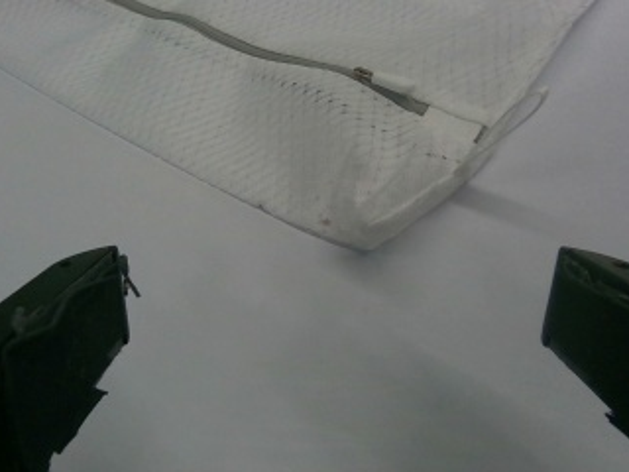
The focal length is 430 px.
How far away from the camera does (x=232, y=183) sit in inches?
7.33

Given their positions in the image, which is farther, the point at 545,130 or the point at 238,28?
the point at 238,28

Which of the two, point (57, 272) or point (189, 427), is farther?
point (189, 427)

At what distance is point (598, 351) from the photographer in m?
0.076

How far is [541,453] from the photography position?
12.7 cm

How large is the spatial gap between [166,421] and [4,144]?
0.173m

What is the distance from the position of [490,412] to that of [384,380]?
1.30 inches

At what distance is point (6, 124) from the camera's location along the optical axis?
8.70 inches

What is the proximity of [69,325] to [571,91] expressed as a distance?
22.4 centimetres

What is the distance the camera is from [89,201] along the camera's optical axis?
187mm

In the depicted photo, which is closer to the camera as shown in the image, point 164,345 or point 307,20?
point 164,345

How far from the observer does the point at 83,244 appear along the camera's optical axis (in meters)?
0.175

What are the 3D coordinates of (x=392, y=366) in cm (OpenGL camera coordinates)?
(2.6, -4.3, -14.2)

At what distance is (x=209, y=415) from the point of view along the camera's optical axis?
0.135 metres

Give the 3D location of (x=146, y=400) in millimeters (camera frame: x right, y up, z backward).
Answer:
(-56, -54, -139)

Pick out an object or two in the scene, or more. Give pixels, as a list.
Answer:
- white mesh zippered bag (343, 128)

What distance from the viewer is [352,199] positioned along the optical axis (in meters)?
0.163

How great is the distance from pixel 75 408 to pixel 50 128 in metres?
0.198
